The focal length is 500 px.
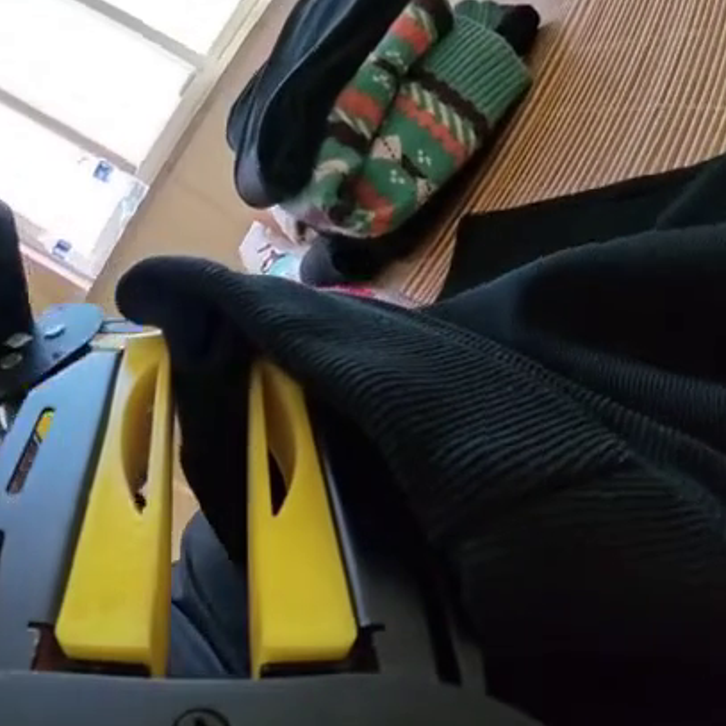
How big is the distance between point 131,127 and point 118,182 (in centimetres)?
21.2

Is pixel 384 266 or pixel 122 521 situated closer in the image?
pixel 122 521

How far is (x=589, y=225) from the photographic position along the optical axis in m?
0.343

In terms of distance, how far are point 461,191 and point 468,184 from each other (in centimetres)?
1.1

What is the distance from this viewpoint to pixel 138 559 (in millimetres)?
63

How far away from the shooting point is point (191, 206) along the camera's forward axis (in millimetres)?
1573

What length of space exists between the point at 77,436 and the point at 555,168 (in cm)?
43.9

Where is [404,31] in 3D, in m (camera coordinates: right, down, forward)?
(0.065, -0.340, 0.465)

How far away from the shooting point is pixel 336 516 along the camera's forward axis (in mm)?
78

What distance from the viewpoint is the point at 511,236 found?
15.86 inches

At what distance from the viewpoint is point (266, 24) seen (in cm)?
145.9

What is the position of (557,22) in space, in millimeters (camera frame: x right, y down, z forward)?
(257, -382, 503)

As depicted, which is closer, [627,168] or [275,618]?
[275,618]

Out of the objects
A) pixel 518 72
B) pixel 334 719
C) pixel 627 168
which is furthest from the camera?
pixel 518 72

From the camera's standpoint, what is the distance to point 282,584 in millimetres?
67

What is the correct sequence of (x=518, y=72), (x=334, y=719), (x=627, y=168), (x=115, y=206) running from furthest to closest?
(x=115, y=206)
(x=518, y=72)
(x=627, y=168)
(x=334, y=719)

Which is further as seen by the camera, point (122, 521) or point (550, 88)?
point (550, 88)

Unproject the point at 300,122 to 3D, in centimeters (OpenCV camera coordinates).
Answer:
(-5.1, -23.8, 46.2)

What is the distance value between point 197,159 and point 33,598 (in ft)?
5.667

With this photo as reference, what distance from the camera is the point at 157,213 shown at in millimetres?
1543

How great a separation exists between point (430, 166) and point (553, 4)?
12.50 inches

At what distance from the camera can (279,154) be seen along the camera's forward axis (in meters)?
0.458

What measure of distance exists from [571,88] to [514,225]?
0.173 metres
